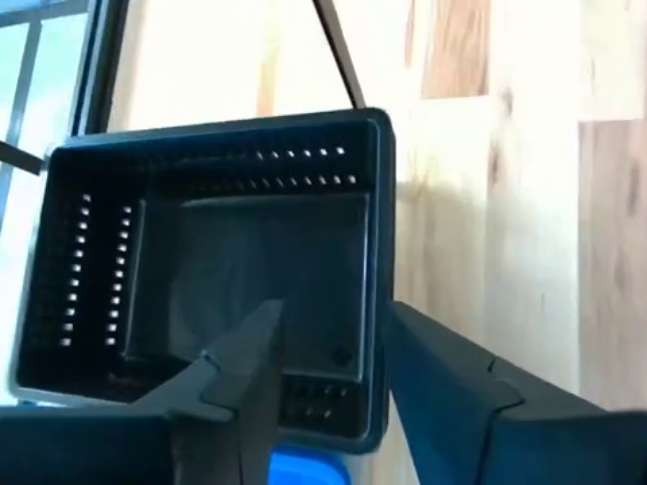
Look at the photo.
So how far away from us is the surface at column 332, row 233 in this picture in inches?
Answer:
Its depth is about 9.0 in.
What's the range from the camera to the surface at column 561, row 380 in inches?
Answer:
Roughly 8.7 in from the viewpoint.
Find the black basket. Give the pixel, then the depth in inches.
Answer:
column 247, row 256, 9.5 in
